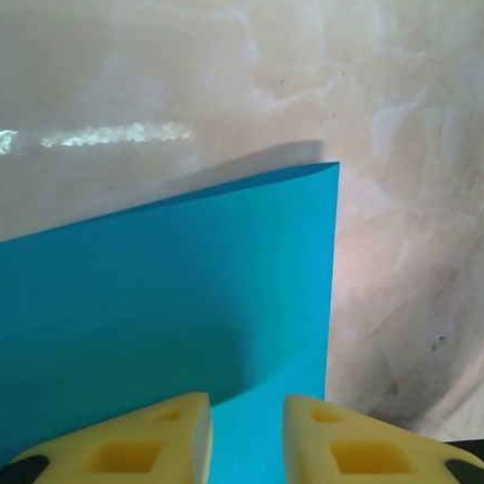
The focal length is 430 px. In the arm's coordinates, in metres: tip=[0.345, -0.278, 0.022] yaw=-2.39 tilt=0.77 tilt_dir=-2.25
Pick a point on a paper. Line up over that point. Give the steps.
Paper: at (37, 337)
Spot straight below the gripper: (234, 404)
Offset right in the image ≈ -0.036 m
Offset up in the image ≈ 0.031 m
Image right, in the arm's axes = (cos(yaw), sin(yaw)) = (cos(-2.39), sin(-2.39)) = (-0.731, -0.683)
Image up, in the arm's axes = (-sin(yaw), cos(yaw)) = (0.683, -0.731)
Move = offset right × image right + offset up × image up = -0.036 × (-0.731, -0.683) + 0.031 × (0.683, -0.731) = (0.047, 0.002) m
New position = tip + move = (0.345, -0.278) + (0.047, 0.002) = (0.392, -0.276) m
Length of the move = √(0.047² + 0.002²) = 0.047 m
Lined up to begin with (within 0.02 m)? 0.047 ≥ 0.02, so no
